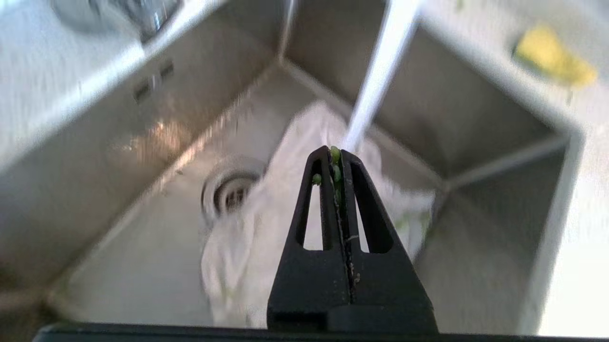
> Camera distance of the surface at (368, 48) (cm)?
Approximately 46.9 cm.
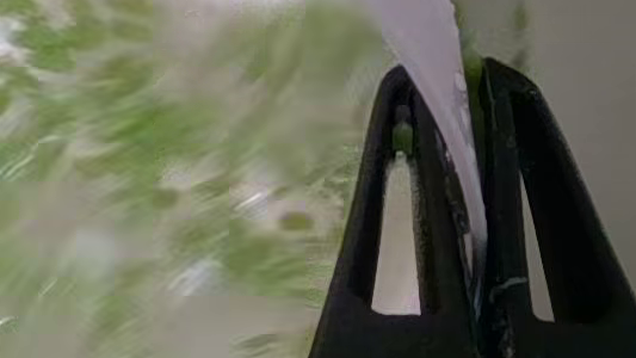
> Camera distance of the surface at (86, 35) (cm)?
Approximately 15.0 cm.
